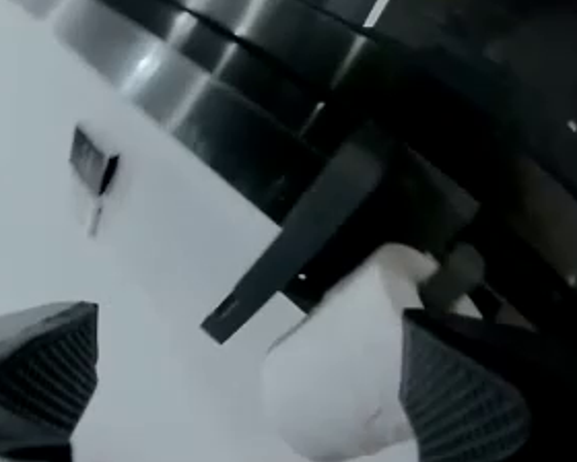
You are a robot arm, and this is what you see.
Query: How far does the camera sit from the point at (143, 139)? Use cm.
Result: 34.2 centimeters from the camera.
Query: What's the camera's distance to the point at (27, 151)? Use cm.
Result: Around 46.9 centimeters.
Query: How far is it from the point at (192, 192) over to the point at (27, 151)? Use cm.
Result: approx 42.8 centimeters
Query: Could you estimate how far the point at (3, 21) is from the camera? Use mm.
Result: Close to 376 millimeters.
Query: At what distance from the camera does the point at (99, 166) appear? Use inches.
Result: Roughly 14.9 inches.
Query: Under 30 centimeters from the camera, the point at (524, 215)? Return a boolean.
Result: false
